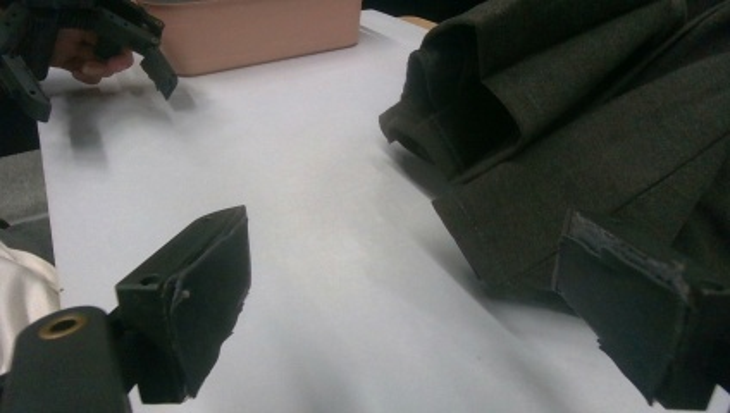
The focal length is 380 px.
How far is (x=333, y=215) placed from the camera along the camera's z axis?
0.801 ft

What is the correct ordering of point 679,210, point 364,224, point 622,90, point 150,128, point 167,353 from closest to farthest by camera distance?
point 167,353
point 679,210
point 622,90
point 364,224
point 150,128

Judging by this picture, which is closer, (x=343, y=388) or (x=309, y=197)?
(x=343, y=388)

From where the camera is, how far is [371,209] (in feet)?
0.820

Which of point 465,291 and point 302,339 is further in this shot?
point 465,291

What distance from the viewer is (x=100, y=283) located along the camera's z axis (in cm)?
20.0

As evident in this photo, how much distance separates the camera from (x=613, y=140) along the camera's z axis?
6.58 inches

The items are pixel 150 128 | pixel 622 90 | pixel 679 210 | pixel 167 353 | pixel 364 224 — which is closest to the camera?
pixel 167 353

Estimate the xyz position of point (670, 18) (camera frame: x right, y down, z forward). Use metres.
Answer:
(0.144, -0.088, 0.175)

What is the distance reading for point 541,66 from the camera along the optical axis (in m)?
0.172

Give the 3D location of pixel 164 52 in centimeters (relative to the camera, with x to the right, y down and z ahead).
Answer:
(-21.1, -16.3, 39.3)

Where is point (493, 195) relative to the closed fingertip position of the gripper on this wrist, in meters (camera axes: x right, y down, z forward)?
(0.052, -0.012, 0.065)

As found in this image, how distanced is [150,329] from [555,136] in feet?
0.584

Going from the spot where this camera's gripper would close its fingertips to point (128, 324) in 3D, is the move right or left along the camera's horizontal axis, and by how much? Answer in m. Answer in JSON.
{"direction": "left", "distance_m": 0.049}

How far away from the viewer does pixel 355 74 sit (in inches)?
16.76

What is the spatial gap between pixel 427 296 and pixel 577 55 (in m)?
0.136

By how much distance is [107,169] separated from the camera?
281mm

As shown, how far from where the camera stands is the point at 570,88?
170 mm

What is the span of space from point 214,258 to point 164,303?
15 mm

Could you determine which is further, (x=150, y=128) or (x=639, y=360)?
(x=150, y=128)

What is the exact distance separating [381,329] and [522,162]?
105 millimetres

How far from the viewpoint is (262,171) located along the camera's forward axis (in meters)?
0.281

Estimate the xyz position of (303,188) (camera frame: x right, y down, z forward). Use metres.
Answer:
(-0.043, -0.013, 0.266)

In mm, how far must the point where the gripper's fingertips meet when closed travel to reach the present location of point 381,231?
122

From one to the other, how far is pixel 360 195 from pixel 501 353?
0.440ft

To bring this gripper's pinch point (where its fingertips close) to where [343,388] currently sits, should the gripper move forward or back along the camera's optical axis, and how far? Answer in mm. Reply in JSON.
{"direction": "forward", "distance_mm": 48}

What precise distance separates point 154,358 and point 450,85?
0.196 m
